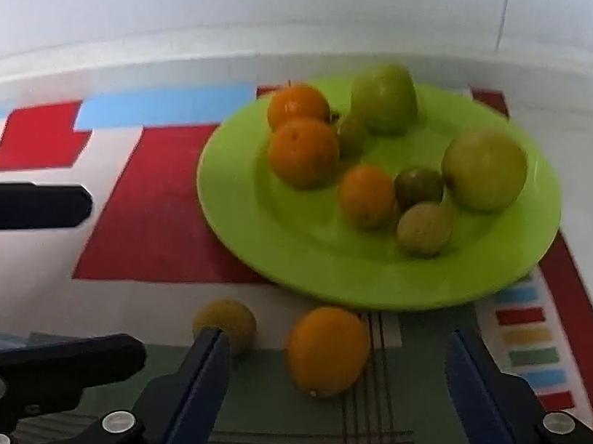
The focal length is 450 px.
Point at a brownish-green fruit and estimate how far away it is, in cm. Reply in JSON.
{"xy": [486, 164], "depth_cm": 23.0}
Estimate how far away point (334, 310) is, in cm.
18.0
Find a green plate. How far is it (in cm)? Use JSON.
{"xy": [288, 233], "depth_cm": 23.5}
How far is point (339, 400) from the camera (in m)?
0.18
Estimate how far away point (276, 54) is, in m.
0.34
